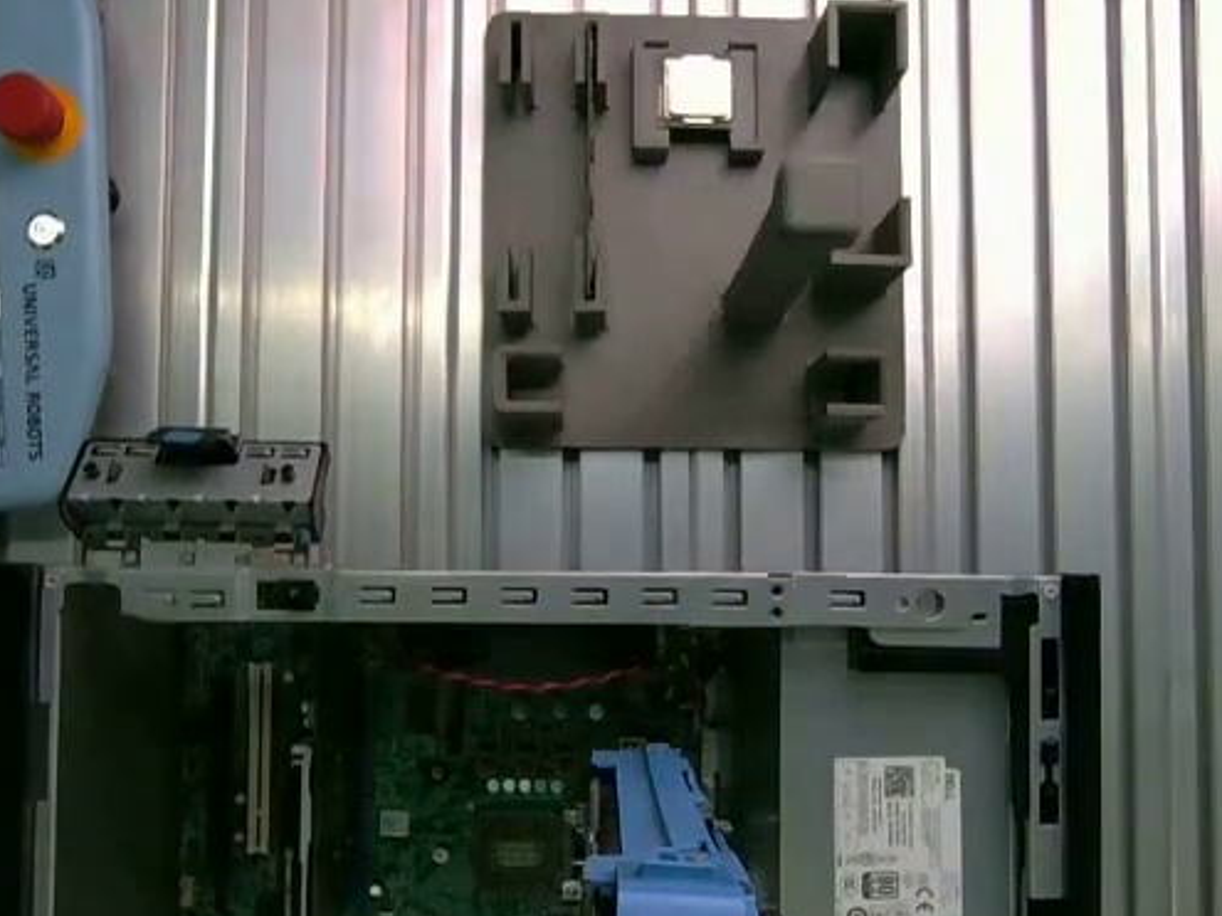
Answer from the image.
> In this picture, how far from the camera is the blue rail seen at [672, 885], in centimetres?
12.9
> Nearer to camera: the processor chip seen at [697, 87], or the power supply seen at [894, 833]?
power supply
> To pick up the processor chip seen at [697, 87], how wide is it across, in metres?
0.032
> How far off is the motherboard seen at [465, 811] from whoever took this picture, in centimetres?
45.8
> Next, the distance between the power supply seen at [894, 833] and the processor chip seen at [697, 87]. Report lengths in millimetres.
354
